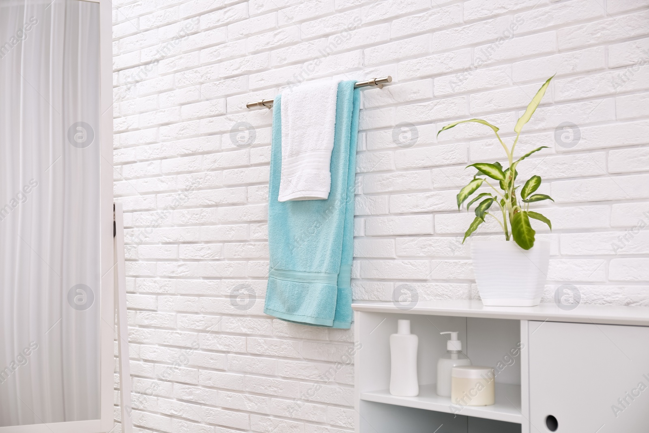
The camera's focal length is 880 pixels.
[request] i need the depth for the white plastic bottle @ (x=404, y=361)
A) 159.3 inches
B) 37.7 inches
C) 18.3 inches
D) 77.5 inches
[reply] D
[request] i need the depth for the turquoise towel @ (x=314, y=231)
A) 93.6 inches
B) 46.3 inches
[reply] A
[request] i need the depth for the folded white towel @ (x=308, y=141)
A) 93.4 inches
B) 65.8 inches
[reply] A
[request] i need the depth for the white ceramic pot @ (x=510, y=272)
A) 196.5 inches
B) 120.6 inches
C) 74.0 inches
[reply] C
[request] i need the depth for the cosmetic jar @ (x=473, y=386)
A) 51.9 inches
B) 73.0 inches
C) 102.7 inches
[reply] B
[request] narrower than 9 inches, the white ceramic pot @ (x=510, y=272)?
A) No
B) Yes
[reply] B
